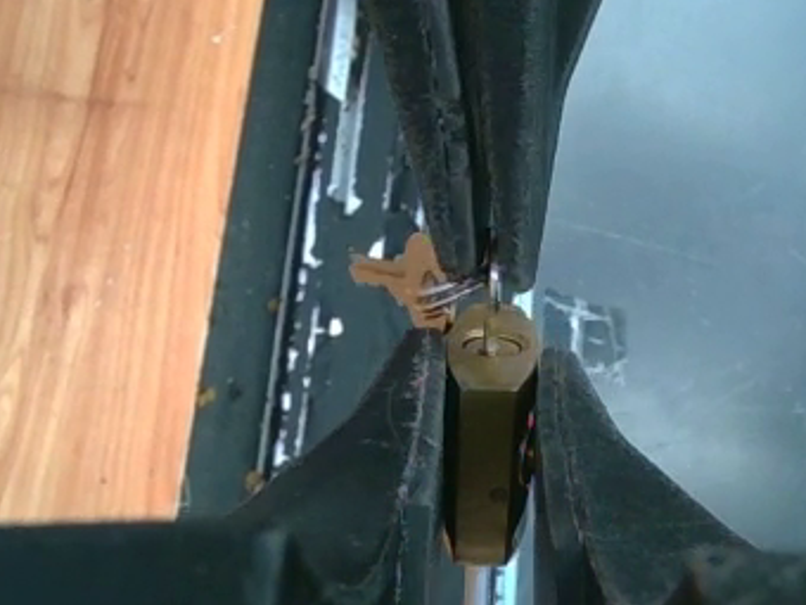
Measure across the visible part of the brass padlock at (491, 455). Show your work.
True size ≈ 3.6 cm
Edge pixels: (490, 566), (493, 300)
Apparent size = √((493 − 490)² + (566 − 300)²) = 266 px
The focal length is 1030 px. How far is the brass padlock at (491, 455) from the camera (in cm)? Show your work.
Distance = focal length × true size ÷ apparent size = 1030 × 3.6 ÷ 266 = 13.9 cm
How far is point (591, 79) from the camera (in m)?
0.612
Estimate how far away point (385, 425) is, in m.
0.106
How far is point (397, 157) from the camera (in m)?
0.525
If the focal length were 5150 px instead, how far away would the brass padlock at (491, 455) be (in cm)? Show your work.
Distance = focal length × true size ÷ apparent size = 5150 × 3.6 ÷ 266 = 69.7 cm
